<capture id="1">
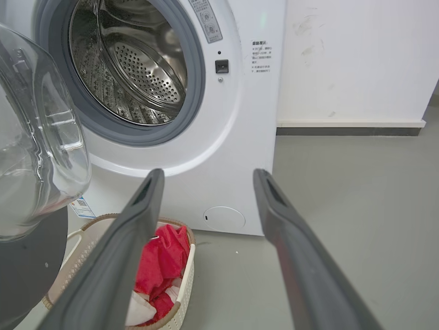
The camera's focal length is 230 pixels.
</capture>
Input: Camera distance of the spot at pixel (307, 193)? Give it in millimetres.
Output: 810 millimeters.
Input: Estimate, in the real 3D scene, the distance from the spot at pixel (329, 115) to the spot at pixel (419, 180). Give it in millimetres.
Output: 412 millimeters.
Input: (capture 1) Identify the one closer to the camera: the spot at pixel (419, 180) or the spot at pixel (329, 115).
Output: The spot at pixel (419, 180).
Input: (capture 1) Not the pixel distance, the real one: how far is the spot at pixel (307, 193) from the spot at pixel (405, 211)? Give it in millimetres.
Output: 285 millimeters.
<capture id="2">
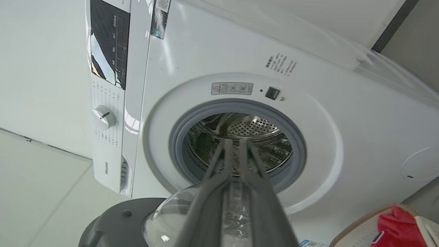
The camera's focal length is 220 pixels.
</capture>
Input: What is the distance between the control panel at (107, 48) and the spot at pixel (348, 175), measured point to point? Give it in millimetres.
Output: 595 millimeters.
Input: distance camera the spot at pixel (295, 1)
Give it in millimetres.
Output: 836 millimeters.
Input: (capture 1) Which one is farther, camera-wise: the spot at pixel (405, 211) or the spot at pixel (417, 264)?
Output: The spot at pixel (405, 211).
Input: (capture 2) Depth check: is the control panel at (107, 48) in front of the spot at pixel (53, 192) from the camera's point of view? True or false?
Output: True.
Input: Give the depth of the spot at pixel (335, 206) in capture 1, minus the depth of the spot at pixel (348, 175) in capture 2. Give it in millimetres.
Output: 260 millimeters.
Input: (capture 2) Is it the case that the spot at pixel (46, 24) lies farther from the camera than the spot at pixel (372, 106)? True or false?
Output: True.
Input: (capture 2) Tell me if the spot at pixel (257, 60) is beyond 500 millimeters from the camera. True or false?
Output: False.
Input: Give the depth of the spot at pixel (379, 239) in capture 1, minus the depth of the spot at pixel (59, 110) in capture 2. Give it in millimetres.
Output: -699 millimeters.
